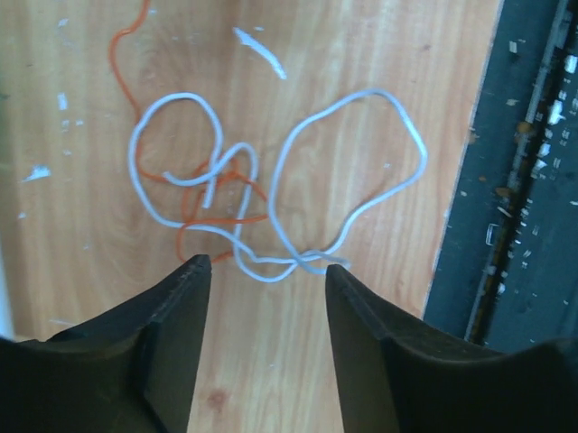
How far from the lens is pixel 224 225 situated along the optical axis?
21.5cm

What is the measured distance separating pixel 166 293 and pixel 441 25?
178 mm

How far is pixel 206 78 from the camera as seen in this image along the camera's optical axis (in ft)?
0.64

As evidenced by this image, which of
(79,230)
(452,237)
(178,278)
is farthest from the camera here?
(452,237)

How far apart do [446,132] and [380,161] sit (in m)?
0.04

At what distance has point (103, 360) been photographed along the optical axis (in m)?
0.05

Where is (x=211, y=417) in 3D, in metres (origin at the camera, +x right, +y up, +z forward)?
(-0.051, -0.131, 0.249)

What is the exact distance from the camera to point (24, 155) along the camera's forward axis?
204 millimetres

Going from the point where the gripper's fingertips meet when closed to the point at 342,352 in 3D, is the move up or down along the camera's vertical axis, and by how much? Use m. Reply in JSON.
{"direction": "down", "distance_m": 0.018}

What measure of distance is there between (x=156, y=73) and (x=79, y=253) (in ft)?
0.37

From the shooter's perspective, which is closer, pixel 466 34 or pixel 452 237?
pixel 466 34

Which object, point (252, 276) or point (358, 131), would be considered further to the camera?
point (252, 276)

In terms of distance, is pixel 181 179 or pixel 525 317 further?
pixel 525 317

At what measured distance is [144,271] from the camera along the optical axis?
22.3cm

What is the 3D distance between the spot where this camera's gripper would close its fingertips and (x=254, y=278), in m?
0.08

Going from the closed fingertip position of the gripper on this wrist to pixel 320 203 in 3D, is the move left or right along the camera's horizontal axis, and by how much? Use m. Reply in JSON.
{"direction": "right", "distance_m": 0.025}

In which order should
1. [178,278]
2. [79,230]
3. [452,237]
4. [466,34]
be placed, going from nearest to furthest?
[178,278] < [466,34] < [79,230] < [452,237]

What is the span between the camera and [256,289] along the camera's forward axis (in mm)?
226

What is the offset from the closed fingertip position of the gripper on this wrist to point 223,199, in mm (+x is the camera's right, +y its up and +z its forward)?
(-27, 29, 63)

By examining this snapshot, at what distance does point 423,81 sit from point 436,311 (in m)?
0.14

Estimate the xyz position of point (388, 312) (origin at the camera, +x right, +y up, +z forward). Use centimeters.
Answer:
(2.4, -2.4, 9.7)

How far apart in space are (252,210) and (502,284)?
0.15 metres

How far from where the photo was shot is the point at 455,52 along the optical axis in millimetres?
194

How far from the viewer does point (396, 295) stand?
22.7cm

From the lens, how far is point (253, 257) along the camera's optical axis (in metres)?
0.22

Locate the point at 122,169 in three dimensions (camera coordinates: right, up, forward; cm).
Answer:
(-9.1, 2.6, 20.7)

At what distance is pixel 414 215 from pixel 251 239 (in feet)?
0.30
